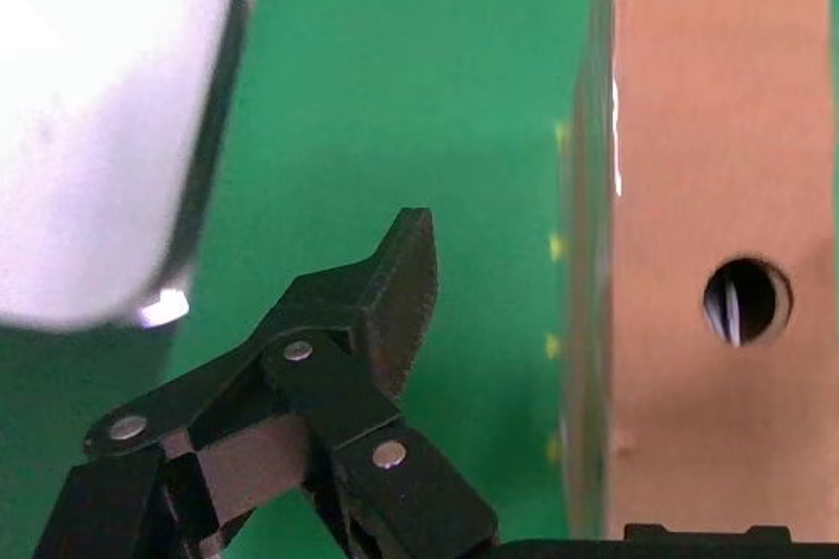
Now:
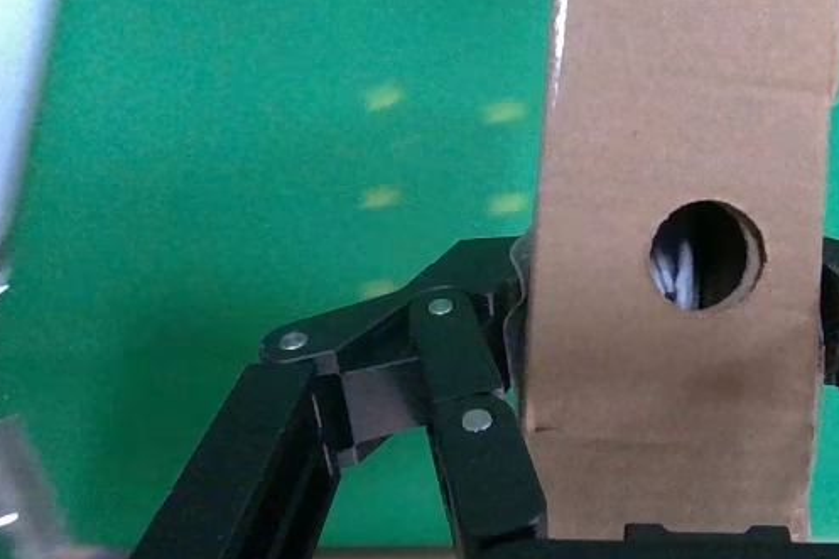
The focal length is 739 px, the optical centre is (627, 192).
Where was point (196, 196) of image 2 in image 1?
[368, 229]
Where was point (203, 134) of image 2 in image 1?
[379, 164]
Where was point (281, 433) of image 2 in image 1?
on the gripper
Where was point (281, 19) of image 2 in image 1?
[462, 47]
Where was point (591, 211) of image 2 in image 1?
moved
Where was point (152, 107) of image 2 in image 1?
[331, 135]
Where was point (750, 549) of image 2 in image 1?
on the gripper
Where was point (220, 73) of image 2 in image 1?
[399, 102]
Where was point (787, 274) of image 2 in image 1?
moved
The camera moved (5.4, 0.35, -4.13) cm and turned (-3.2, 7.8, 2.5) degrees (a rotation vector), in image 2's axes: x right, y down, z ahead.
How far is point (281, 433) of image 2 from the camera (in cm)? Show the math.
Same point in image 1: it moves with the camera, so can't triangulate
Depth ≈ 8.7 cm
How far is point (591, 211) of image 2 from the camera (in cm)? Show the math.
Same point in image 1: it moved, so can't triangulate
Depth ≈ 12.1 cm
